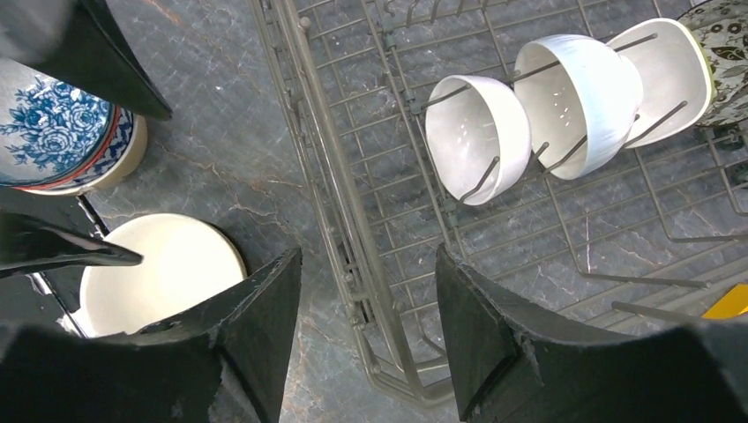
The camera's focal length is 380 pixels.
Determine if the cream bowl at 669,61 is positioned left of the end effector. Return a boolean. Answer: false
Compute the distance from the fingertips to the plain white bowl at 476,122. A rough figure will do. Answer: 227 mm
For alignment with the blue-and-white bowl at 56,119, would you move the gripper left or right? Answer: left
